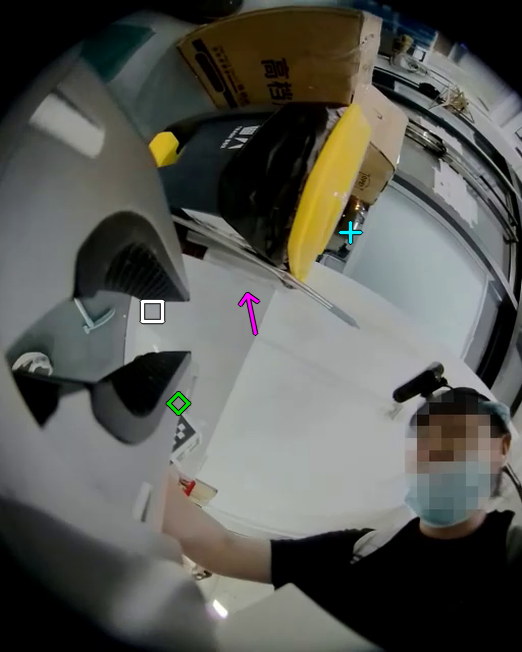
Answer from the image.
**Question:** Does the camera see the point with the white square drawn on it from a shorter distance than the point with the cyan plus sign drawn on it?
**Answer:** Yes

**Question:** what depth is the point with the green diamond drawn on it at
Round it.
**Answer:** Around 3 in

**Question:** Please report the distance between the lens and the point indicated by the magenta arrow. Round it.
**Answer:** Around 15 in

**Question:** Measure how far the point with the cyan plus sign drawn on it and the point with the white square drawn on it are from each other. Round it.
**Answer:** Around 46 in

